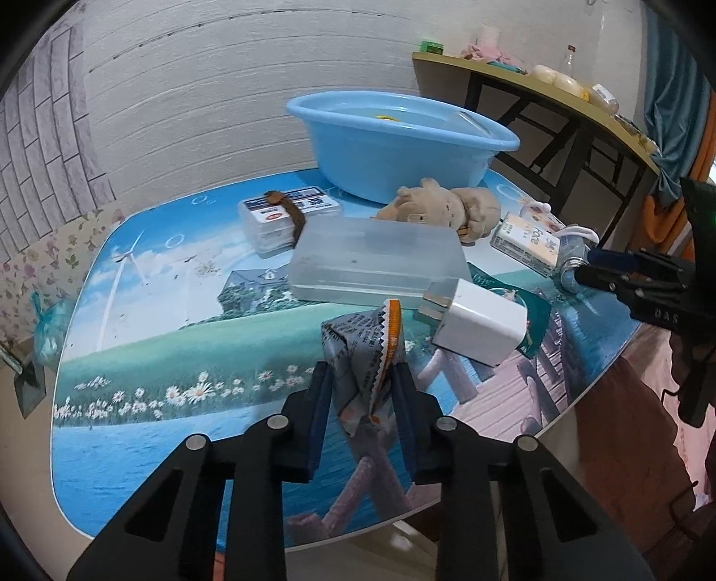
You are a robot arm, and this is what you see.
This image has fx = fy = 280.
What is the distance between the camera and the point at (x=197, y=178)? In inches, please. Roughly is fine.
24 in.

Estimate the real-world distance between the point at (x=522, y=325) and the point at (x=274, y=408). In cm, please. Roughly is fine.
14 cm.

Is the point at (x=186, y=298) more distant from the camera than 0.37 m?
No.

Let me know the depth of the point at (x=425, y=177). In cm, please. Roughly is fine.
21 cm.

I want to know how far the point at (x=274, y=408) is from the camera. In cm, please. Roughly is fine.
13 cm.

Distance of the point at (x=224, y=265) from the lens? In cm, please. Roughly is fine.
20 cm.

